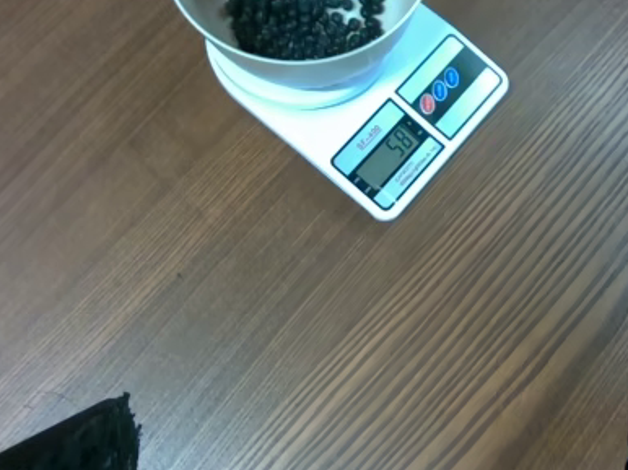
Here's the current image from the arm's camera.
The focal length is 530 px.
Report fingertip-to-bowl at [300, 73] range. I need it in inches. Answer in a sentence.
The gap is 10.5 inches.
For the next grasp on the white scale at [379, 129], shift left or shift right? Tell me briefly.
Looks like left.
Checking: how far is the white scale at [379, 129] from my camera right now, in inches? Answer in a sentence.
I'd say 15.1 inches.
